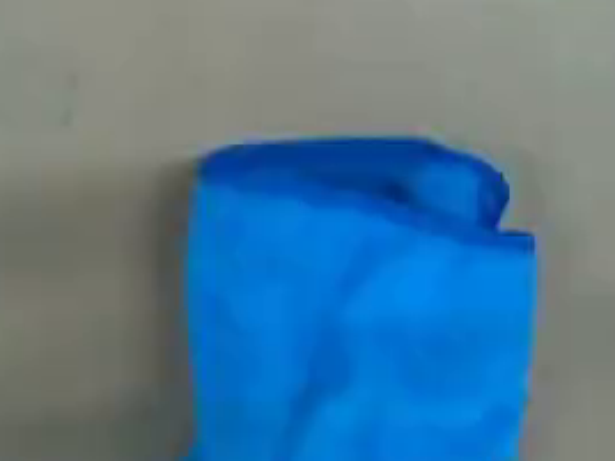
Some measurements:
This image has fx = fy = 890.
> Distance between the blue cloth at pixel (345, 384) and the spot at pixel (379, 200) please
5.5 centimetres
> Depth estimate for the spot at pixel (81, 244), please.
28.9 centimetres
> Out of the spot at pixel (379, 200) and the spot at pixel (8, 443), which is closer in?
the spot at pixel (379, 200)
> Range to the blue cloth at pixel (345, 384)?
26.0 centimetres
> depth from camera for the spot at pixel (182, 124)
28.3 centimetres
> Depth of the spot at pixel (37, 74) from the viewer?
27.9 centimetres
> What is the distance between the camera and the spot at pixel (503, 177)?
28.8 centimetres
